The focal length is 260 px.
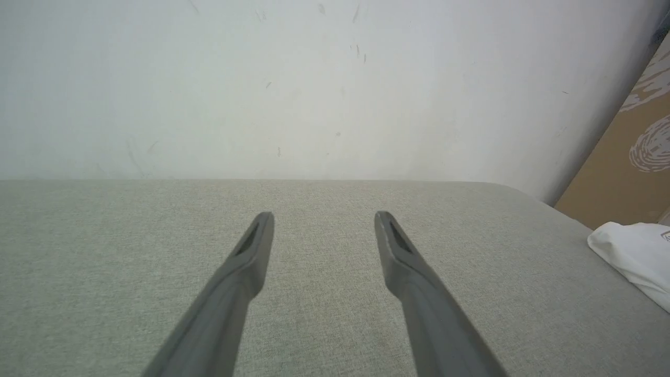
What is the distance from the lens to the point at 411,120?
0.59 m

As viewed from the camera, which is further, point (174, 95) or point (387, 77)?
point (387, 77)

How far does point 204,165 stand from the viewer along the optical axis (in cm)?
49.5

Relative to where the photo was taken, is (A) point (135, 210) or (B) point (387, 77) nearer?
(A) point (135, 210)

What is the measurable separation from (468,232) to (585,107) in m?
0.80

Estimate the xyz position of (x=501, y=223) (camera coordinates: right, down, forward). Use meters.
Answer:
(0.244, 0.058, 0.368)

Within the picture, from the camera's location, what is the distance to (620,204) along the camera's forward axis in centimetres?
68.6

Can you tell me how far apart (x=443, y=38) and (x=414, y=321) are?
0.59m

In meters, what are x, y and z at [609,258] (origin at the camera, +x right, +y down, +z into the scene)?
(0.378, 0.103, 0.331)

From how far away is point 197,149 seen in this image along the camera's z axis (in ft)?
1.56

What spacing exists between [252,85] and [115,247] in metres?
0.33

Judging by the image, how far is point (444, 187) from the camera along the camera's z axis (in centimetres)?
46.8

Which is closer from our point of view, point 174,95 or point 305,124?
point 174,95

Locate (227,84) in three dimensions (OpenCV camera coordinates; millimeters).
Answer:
(-180, -170, 437)

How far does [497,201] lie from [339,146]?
319mm

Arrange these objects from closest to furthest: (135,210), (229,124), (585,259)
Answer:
1. (135,210)
2. (585,259)
3. (229,124)

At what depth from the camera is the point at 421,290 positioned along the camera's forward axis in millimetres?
66

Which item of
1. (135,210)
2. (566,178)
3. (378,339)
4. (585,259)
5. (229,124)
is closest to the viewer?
(378,339)

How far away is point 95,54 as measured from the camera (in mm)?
360

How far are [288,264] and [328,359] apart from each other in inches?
3.37

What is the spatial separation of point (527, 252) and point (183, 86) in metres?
0.56

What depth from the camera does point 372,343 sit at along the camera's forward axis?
0.581 feet

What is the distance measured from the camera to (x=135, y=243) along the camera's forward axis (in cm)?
22.7
